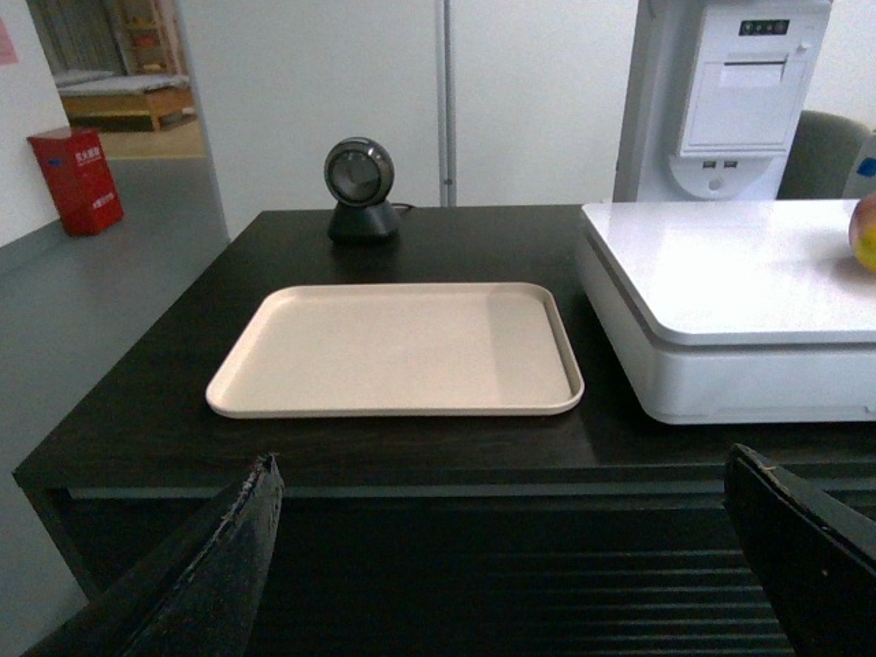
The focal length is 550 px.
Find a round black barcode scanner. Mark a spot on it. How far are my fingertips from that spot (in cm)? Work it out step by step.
Where the fingertips would meet: at (498, 464), depth ≈ 10.0 cm
Round black barcode scanner: at (360, 174), depth ≈ 72.1 cm
Forward = object depth − fingertip depth = 72.1 − 10.0 = 62.1 cm
Right of the fingertips ≈ -12.7 cm
Down from the fingertips ≈ -24.1 cm
Distance = √(forward² + right² + down²) = √(62.1² + (-12.7)² + (-24.1)²) = 67.8 cm
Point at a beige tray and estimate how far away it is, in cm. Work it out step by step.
Pixel: (433, 348)
Edges: (230, 352), (569, 348)
Size in pixels = √((569 − 230)² + (352 − 348)²) = 339 px
Actual size ≈ 30.1 cm
Distance = focal length × actual size ÷ size in pixels = 550 × 30.1 ÷ 339 = 48.8 cm
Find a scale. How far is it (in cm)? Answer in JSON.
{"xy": [786, 356], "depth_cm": 36.0}
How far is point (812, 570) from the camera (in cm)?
7.9
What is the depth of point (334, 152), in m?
0.706
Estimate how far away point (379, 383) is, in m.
0.463
